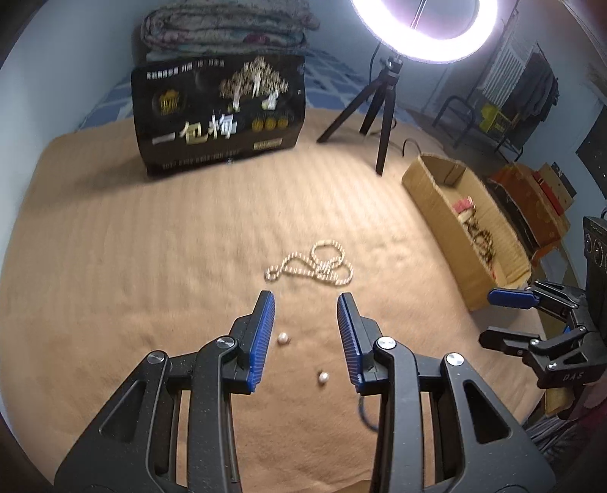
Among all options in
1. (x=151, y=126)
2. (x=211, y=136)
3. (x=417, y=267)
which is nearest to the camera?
(x=151, y=126)

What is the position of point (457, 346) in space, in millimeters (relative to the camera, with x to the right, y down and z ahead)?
(195, 135, 227)

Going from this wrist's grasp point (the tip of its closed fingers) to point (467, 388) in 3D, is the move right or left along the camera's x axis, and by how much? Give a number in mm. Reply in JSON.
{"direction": "right", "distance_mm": 52}

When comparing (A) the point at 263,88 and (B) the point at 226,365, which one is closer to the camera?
(B) the point at 226,365

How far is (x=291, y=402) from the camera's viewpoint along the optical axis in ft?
0.544

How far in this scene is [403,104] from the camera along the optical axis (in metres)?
1.694

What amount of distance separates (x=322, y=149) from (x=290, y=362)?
0.329m

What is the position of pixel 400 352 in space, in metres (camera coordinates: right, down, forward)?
(0.033, 0.039, 0.070)

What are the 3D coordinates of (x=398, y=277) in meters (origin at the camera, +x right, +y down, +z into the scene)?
(0.114, 0.046, 0.264)

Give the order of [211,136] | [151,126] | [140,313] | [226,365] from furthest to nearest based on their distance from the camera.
[211,136] > [151,126] > [140,313] > [226,365]

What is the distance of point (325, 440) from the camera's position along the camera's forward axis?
149 millimetres

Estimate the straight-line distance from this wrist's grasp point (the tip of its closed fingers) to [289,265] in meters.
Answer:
0.113

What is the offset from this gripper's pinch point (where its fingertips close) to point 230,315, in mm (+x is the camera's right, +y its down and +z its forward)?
(-67, 35, 67)

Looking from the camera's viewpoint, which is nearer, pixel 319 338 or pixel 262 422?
pixel 262 422

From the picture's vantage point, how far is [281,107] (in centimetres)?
29.0

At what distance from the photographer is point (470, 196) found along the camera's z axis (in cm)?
38.5

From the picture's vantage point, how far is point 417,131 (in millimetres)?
571

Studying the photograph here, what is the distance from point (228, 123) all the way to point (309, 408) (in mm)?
328

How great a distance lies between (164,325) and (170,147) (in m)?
0.204

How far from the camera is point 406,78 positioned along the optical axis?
146.1 centimetres

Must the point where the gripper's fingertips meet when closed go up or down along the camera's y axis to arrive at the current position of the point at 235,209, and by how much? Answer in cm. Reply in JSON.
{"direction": "up", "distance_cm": 7.0}

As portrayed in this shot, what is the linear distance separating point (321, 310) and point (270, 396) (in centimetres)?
9.7

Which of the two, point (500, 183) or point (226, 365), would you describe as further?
point (500, 183)

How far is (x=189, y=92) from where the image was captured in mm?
213

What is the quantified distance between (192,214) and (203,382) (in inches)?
8.86

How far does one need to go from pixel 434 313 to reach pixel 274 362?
0.198m

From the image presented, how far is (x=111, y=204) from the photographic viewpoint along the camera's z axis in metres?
0.222
